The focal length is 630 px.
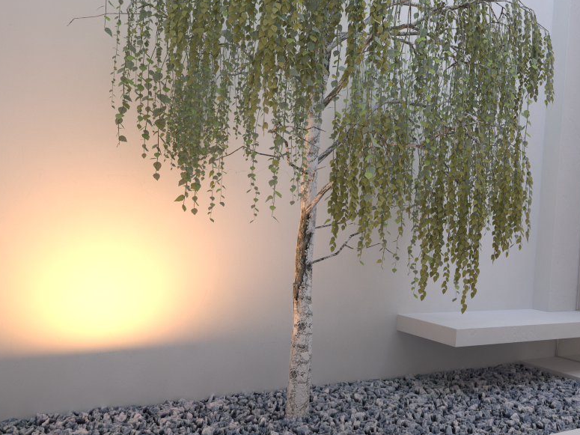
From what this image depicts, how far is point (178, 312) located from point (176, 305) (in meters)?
0.04

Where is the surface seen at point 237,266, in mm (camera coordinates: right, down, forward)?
(-268, 270, 3735)

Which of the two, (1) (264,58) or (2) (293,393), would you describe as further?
(2) (293,393)

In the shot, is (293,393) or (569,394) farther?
(569,394)

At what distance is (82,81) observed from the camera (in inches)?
138

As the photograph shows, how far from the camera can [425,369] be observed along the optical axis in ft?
13.6

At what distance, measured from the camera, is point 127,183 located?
356 cm

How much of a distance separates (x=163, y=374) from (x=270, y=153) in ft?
4.24

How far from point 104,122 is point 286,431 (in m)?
1.74

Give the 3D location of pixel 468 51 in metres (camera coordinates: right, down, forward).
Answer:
(0.77, -0.77, 2.83)

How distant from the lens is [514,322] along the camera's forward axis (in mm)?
3719

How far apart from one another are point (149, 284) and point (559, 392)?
2.38m

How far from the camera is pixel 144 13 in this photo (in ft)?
9.72

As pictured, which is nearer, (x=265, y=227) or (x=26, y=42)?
(x=26, y=42)

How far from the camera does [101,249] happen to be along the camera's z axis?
11.5 ft

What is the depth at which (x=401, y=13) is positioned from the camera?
4.06m

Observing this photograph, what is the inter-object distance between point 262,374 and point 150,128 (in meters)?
1.45

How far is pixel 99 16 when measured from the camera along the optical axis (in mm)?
3518

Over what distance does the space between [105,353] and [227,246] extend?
762mm

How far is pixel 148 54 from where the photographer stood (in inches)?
141

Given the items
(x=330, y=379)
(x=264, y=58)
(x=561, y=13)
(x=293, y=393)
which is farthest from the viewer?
(x=561, y=13)

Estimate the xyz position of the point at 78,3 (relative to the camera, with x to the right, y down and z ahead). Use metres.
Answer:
(-0.95, -0.99, 3.49)

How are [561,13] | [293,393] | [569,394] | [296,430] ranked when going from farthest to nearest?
[561,13]
[569,394]
[293,393]
[296,430]
